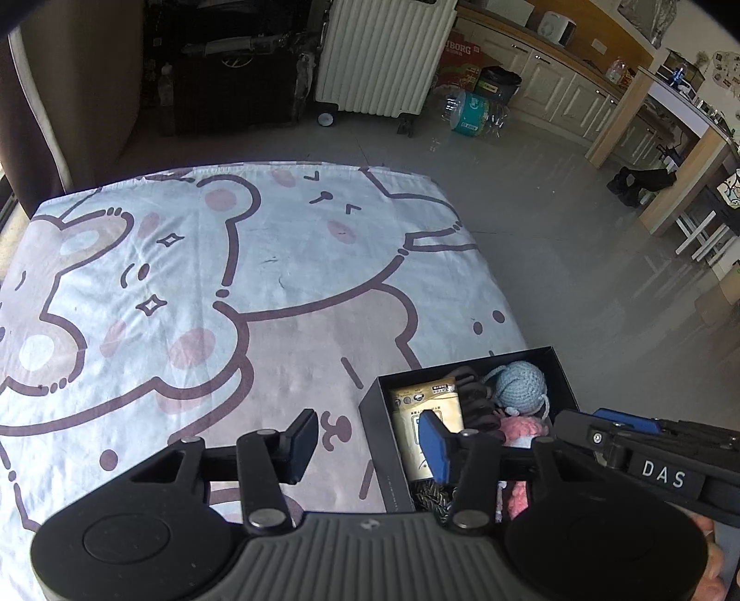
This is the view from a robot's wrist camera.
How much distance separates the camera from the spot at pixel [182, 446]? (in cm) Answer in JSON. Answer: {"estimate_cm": 8}
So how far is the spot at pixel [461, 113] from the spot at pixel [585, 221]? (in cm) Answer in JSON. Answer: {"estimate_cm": 61}
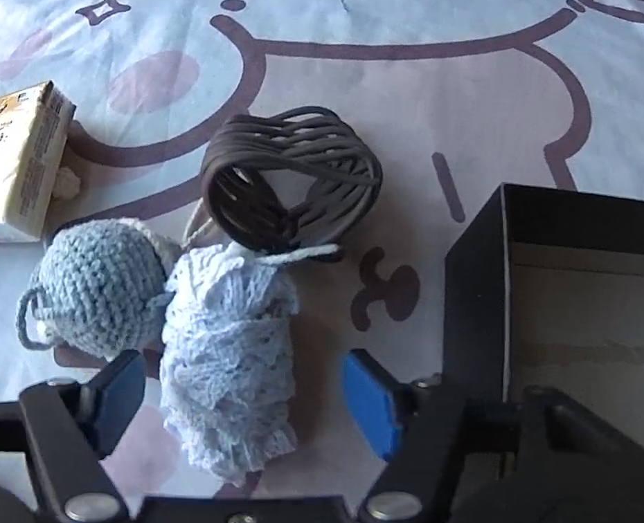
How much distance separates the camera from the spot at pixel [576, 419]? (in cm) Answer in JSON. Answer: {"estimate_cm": 8}
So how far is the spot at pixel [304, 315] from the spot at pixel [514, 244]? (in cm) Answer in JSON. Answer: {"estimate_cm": 9}
